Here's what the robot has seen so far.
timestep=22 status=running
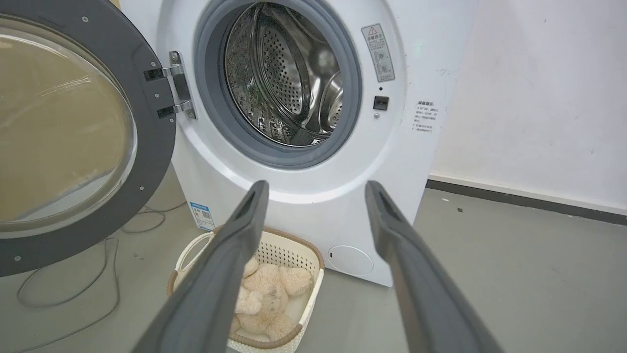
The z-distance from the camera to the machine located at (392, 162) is 16.5 inches.
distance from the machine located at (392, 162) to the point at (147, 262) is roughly 29.8 inches
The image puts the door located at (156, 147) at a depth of 19.3 inches.
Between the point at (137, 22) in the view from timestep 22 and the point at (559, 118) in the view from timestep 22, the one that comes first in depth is the point at (137, 22) in the view from timestep 22.
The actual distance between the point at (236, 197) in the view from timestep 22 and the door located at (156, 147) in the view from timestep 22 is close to 8.4 inches.
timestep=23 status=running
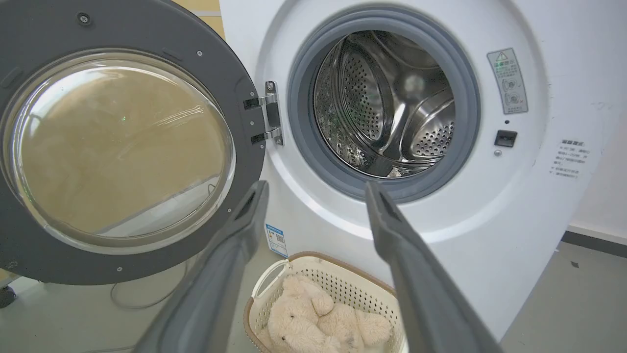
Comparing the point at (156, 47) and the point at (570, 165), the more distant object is the point at (156, 47).
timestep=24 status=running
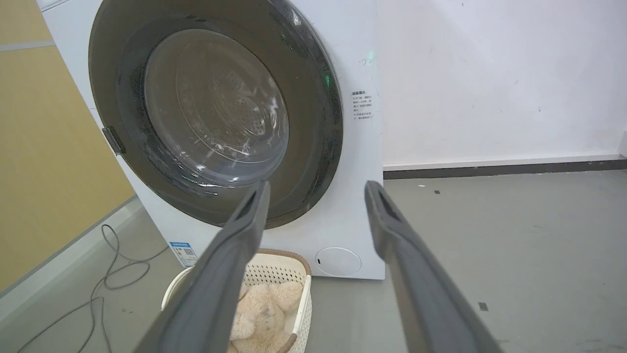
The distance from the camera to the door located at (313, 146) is 16.6 inches.
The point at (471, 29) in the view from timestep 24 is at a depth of 28.4 inches.
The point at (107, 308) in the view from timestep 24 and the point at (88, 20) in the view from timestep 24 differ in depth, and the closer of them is the point at (88, 20) in the view from timestep 24.
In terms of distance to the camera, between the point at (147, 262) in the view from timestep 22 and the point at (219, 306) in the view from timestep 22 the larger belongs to the point at (147, 262) in the view from timestep 22.
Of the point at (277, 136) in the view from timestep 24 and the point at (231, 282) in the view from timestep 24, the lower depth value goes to the point at (231, 282) in the view from timestep 24.
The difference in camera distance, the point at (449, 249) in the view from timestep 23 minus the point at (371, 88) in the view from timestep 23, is -14.1 inches.
